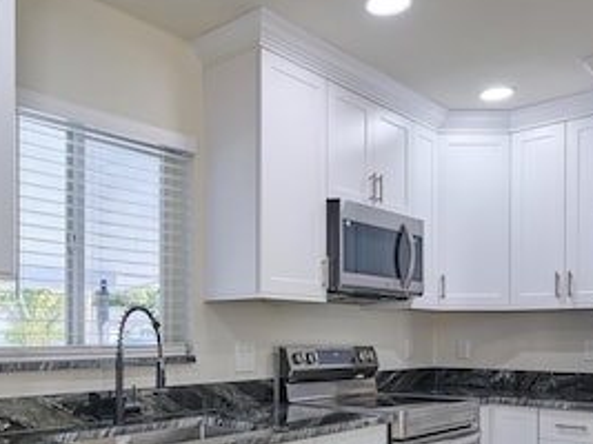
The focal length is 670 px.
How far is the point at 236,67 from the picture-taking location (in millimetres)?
2889

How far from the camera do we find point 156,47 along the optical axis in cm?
287

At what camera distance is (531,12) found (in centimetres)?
272

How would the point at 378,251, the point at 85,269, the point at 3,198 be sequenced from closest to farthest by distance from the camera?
1. the point at 3,198
2. the point at 85,269
3. the point at 378,251

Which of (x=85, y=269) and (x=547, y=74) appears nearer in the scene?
(x=85, y=269)

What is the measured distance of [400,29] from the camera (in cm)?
289

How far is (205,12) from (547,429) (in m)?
2.44

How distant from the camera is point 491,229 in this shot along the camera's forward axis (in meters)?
3.76

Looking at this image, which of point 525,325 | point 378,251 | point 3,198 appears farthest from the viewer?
point 525,325

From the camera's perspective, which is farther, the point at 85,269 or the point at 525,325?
the point at 525,325

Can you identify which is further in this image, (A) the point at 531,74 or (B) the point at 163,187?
(A) the point at 531,74

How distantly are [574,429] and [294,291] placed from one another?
5.07 ft

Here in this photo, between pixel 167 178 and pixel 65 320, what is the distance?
30.0 inches

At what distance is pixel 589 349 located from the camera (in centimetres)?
360

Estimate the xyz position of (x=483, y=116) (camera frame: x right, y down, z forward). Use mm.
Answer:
(1042, -557, 3856)

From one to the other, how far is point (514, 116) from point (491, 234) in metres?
0.66

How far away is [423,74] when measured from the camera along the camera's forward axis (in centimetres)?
335

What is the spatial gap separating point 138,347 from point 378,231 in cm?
124

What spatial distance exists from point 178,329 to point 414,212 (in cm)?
143

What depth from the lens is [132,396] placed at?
2.45m

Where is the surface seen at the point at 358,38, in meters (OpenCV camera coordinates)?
(0.26, -0.74, 2.97)

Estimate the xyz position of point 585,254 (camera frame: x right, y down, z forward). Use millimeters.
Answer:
(1484, 181, 3419)

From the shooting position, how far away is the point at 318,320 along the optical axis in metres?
3.36
